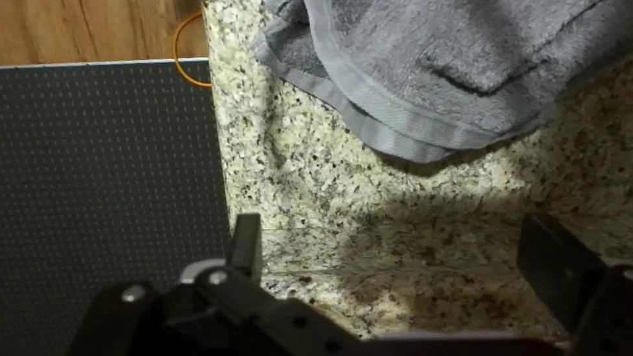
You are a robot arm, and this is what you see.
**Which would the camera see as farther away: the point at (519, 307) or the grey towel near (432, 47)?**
The point at (519, 307)

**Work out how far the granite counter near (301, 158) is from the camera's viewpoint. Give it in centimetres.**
47.1 cm

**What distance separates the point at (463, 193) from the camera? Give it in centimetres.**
49.8 cm

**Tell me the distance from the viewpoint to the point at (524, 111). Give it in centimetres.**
32.7 cm

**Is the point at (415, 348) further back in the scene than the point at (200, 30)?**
No

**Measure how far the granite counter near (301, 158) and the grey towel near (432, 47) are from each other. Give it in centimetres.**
21.7 cm

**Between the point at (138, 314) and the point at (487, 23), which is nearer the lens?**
The point at (138, 314)

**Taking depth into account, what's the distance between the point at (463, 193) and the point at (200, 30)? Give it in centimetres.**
94.8 cm

